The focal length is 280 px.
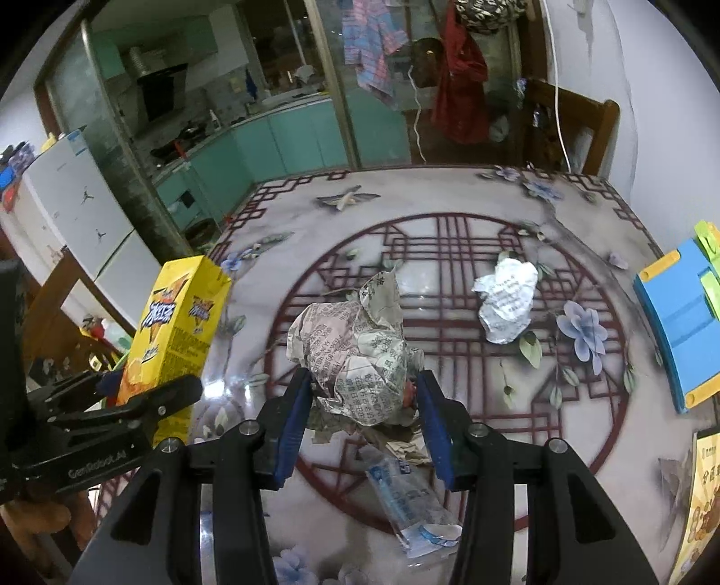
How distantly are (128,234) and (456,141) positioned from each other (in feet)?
6.11

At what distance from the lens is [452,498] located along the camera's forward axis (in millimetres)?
176

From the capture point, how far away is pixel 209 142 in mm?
1873

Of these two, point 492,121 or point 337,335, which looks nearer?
point 337,335

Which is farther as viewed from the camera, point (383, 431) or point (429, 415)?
point (383, 431)

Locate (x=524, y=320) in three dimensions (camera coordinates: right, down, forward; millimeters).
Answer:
(156, 15, 233)

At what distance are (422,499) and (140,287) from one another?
74.86 inches

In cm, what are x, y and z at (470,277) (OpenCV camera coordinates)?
(13.4, -3.2, 32.0)

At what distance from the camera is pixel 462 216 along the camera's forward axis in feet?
1.32

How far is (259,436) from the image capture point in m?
0.07

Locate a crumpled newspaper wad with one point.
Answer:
(356, 356)

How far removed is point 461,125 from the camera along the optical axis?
0.78 meters

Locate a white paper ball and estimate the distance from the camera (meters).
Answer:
(506,302), 0.228 meters

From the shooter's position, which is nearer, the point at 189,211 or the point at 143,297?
the point at 143,297

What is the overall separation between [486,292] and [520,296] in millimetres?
35

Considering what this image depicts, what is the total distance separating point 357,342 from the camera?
0.344 feet

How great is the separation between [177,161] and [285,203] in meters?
1.83

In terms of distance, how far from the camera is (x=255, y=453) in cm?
6.6

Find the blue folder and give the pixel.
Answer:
[680,324]

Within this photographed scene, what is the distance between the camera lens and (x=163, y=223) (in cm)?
140.7

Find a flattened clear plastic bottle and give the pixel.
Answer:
[410, 509]
